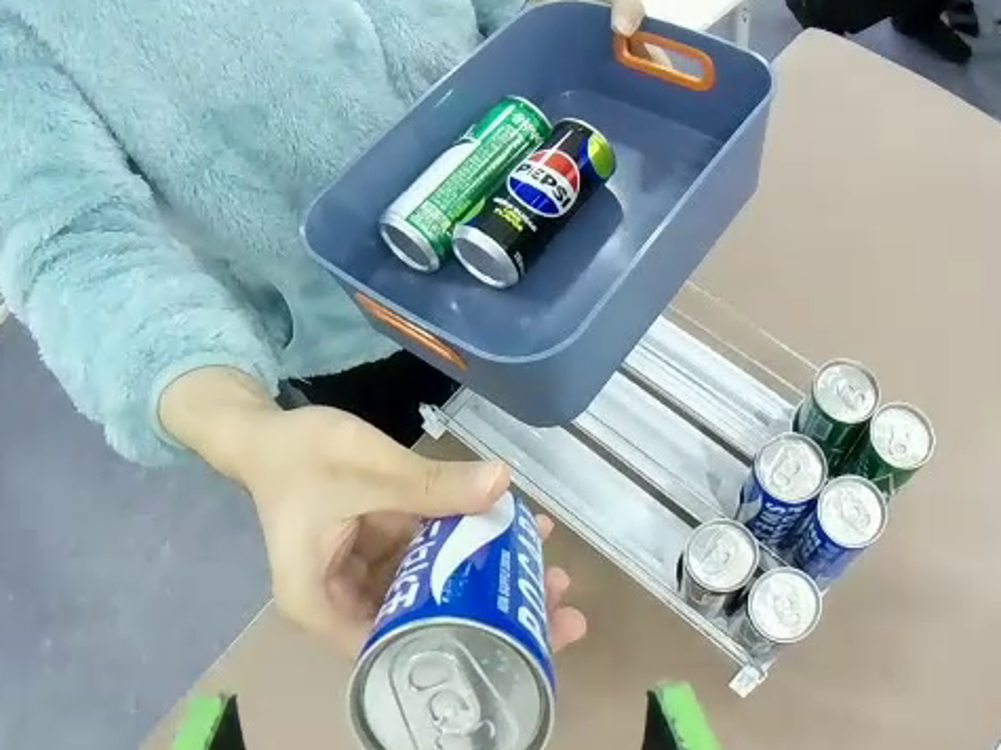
Input: If the Pepsi can at pixel (x=557, y=178) is struck on the side facing away from the green can at pixel (x=837, y=407), which way does it get knocked from the camera's view, left or right?
Output: right
Input: If the green can at pixel (x=837, y=407) and the Pepsi can at pixel (x=557, y=178) were both pushed rightward across the camera's view, which of the Pepsi can at pixel (x=557, y=178) or the green can at pixel (x=837, y=407) would be in the lead?
Output: the green can
